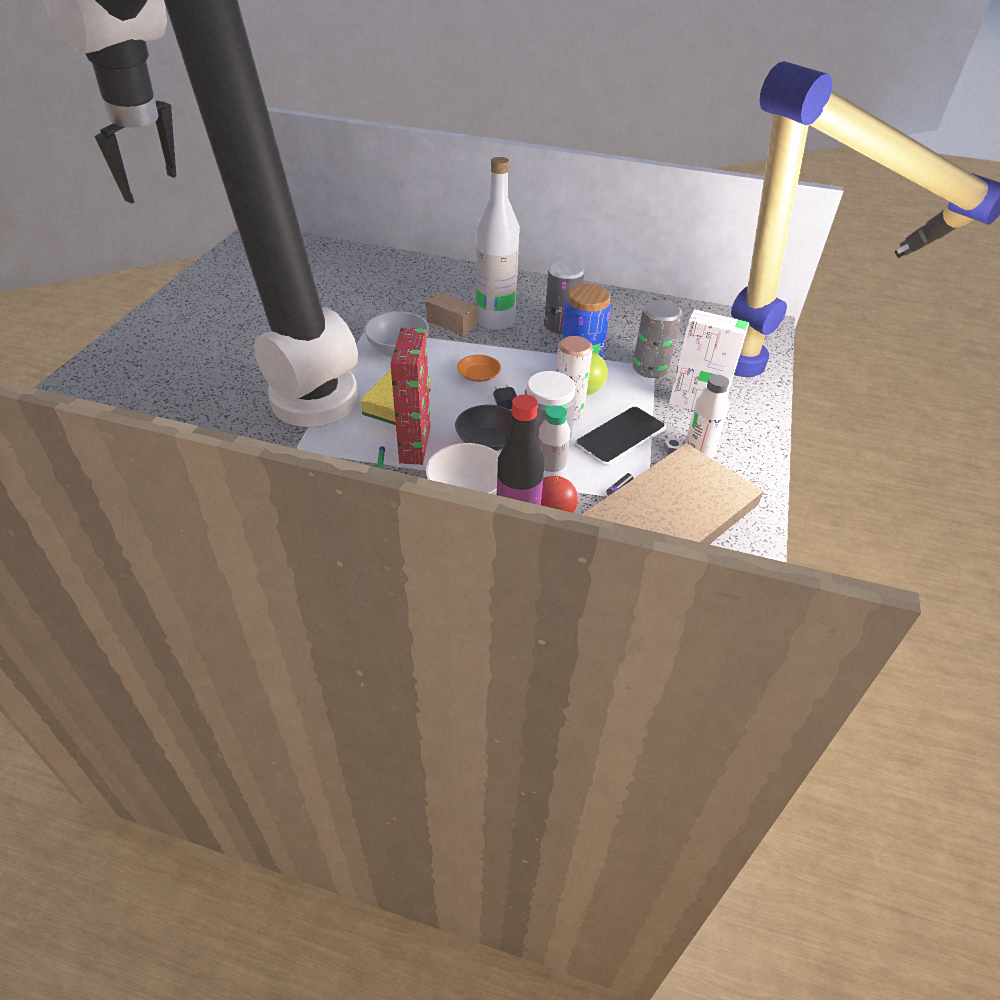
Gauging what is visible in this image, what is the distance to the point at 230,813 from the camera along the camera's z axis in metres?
1.371

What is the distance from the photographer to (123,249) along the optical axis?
3267 millimetres

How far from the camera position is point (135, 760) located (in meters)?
1.326

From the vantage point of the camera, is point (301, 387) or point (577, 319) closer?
point (301, 387)

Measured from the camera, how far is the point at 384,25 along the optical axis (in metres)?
3.145

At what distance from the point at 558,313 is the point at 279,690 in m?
0.830

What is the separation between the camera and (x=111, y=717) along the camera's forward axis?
1214 millimetres

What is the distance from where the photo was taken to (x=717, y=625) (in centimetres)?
63.2

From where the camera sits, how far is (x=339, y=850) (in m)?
1.331

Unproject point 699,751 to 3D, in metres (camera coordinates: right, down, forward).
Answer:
(0.206, 0.260, 0.771)

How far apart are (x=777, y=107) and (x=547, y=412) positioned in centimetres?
50.9

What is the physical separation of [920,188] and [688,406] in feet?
13.101

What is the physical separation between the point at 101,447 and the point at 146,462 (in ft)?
0.158

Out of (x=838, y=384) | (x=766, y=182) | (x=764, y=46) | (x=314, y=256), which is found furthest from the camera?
(x=764, y=46)

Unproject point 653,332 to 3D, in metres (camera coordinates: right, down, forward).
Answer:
(0.260, -0.283, 1.262)

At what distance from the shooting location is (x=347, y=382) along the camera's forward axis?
48.57 inches

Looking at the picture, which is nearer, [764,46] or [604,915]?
[604,915]
